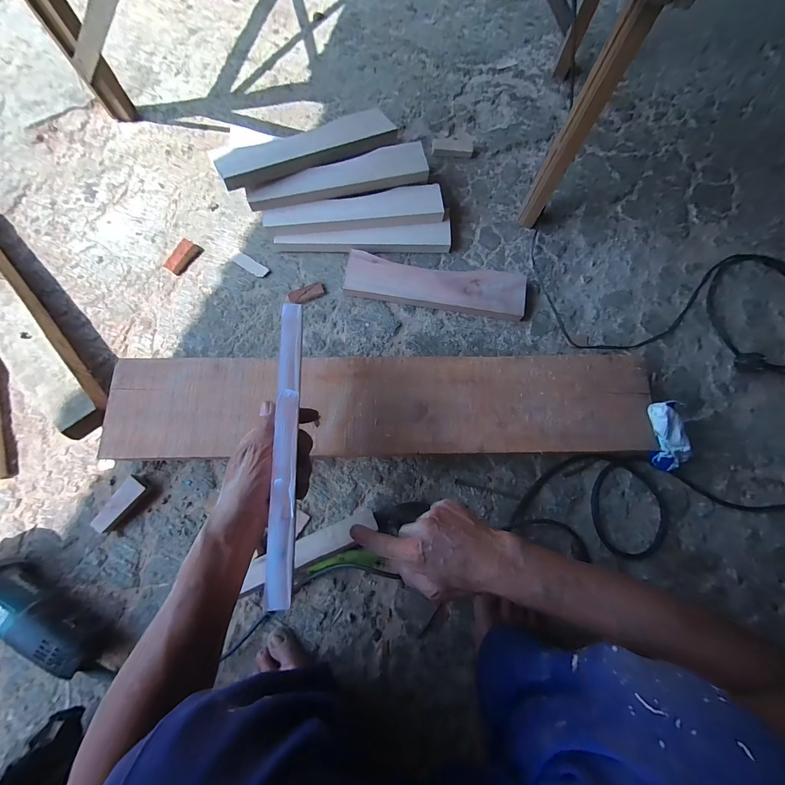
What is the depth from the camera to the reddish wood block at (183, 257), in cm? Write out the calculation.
Edges: (194, 243), (171, 273)
Actual span across the view: about 7.0 cm
Span in the image = sqrt((194 - 171)^2 + (273 - 243)^2) = 38 px
Focal length: about 340 px
Depth = focal length * actual span / span in the image = 340 * 7.0 / 38 = 62.6 cm
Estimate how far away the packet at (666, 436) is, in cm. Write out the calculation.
Edges: (666, 401), (672, 471)
Actual span across the view: about 10.3 cm
Span in the image = sqrt((672 - 666)^2 + (471 - 401)^2) = 70 px
Depth = focal length * actual span / span in the image = 340 * 10.3 / 70 = 50.0 cm
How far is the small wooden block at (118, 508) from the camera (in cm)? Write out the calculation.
Edges: (140, 480), (96, 532)
Actual span across the view: about 10.4 cm
Span in the image = sqrt((140 - 96)^2 + (532 - 480)^2) = 68 px
Depth = focal length * actual span / span in the image = 340 * 10.4 / 68 = 52.0 cm
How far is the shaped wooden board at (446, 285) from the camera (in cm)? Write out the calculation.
Edges: (345, 272), (526, 299)
Actual span across the view: about 33.7 cm
Span in the image = sqrt((526 - 345)^2 + (299 - 272)^2) = 183 px
Depth = focal length * actual span / span in the image = 340 * 33.7 / 183 = 62.6 cm
